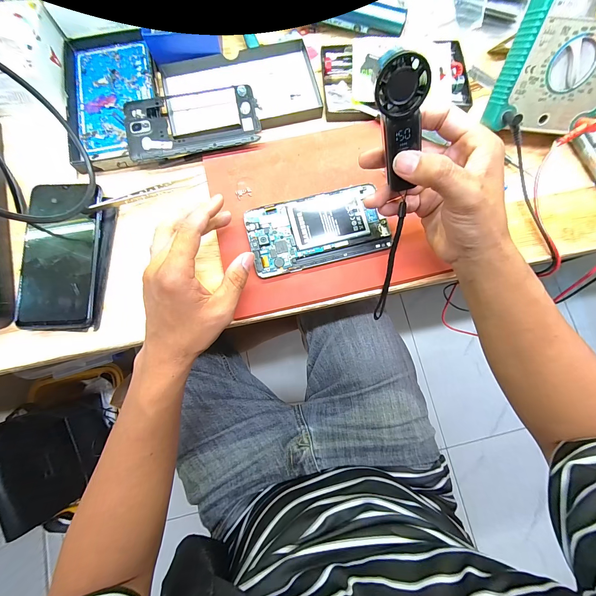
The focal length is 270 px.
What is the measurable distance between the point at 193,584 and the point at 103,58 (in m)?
0.615

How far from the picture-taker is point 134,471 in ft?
0.786

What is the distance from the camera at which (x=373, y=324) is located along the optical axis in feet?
1.343

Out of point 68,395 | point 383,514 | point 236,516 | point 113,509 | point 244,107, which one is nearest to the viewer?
point 113,509

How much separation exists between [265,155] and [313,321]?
0.795 feet

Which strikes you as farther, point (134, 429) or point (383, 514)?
point (383, 514)

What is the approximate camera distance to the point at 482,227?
208mm

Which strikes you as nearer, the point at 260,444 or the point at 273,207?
the point at 273,207

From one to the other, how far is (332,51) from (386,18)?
0.074 metres

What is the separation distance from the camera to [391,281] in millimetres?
293

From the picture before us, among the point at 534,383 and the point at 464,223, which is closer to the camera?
the point at 464,223

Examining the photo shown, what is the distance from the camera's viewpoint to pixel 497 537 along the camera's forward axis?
0.869 metres

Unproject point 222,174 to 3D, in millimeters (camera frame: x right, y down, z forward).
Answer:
(-85, -140, 311)

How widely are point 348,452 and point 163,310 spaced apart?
310mm

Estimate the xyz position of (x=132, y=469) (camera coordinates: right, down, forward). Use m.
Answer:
(-0.144, 0.150, 0.239)

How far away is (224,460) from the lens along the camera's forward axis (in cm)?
41.1

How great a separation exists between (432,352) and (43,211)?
3.496 feet

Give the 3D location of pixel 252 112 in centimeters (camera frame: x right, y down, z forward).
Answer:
(-5.2, -21.0, 31.1)

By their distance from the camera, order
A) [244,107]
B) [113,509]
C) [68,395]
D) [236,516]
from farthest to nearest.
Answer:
[68,395] → [236,516] → [244,107] → [113,509]

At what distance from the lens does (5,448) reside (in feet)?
2.108

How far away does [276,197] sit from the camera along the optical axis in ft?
1.004

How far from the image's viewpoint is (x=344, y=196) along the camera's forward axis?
29.9 centimetres

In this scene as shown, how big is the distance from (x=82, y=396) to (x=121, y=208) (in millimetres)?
802
